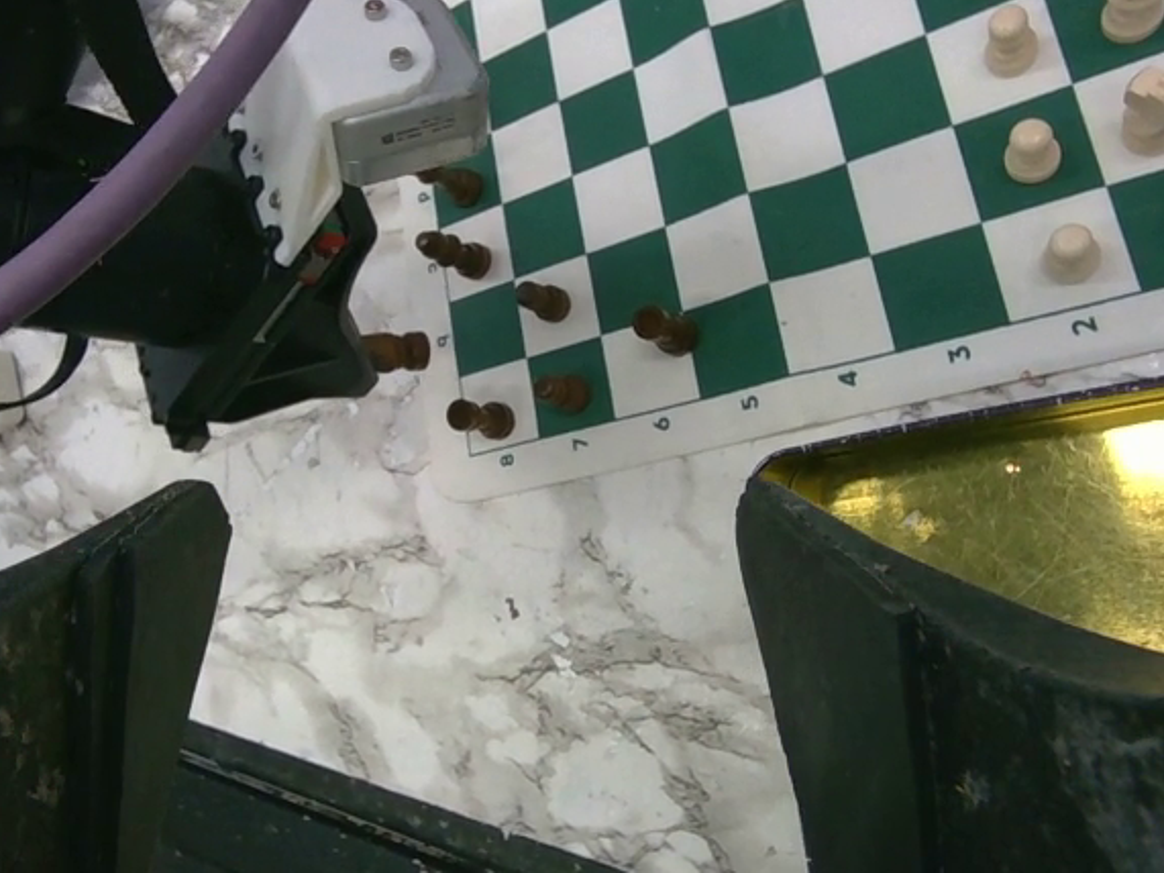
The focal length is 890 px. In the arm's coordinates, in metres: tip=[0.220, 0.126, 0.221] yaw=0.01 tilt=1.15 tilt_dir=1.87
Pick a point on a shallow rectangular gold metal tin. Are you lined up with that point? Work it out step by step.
Shallow rectangular gold metal tin: at (1148, 506)
Going straight down, the gripper lands at: (803, 530)
Gap right in the image ~ 0.105 m
Gap up in the image ~ 0.004 m
Image right, in the arm's axes = (cos(yaw), sin(yaw)) = (cos(0.01), sin(0.01)) = (1.000, 0.010)
Image up, in the arm's axes = (-sin(yaw), cos(yaw)) = (-0.010, 1.000)
Move = gap right * image right + gap up * image up = 0.105 * (1.000, 0.010) + 0.004 * (-0.010, 1.000) = (0.105, 0.005) m
Target = tip + move = (0.220, 0.126) + (0.105, 0.005) = (0.325, 0.131) m
Length of the move = sqrt(0.105**2 + 0.005**2) = 0.105 m
Lined up (within 0.02 m)? 0.105 >= 0.02, so no
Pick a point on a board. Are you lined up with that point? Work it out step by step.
Board: at (759, 113)
Going straight down, the gripper lands at: (803, 530)
Gap right in the image ~ -0.003 m
Gap up in the image ~ 0.162 m
Image right, in the arm's axes = (cos(yaw), sin(yaw)) = (cos(0.01), sin(0.01)) = (1.000, 0.010)
Image up, in the arm's axes = (-sin(yaw), cos(yaw)) = (-0.010, 1.000)
Move = gap right * image right + gap up * image up = -0.003 * (1.000, 0.010) + 0.162 * (-0.010, 1.000) = (-0.005, 0.162) m
Target = tip + move = (0.220, 0.126) + (-0.005, 0.162) = (0.215, 0.288) m
Length of the move = sqrt((-0.005)**2 + 0.162**2) = 0.162 m
Lined up (within 0.02 m)? 0.162 >= 0.02, so no
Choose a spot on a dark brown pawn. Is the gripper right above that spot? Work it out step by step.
Dark brown pawn: at (488, 419)
Going straight down, the gripper lands at: (803, 530)
Gap right in the image ~ -0.127 m
Gap up in the image ~ 0.050 m
Image right, in the arm's axes = (cos(yaw), sin(yaw)) = (cos(0.01), sin(0.01)) = (1.000, 0.010)
Image up, in the arm's axes = (-sin(yaw), cos(yaw)) = (-0.010, 1.000)
Move = gap right * image right + gap up * image up = -0.127 * (1.000, 0.010) + 0.050 * (-0.010, 1.000) = (-0.128, 0.049) m
Target = tip + move = (0.220, 0.126) + (-0.128, 0.049) = (0.092, 0.175) m
Length of the move = sqrt((-0.128)**2 + 0.049**2) = 0.137 m
Lined up (within 0.02 m)? 0.137 >= 0.02, so no
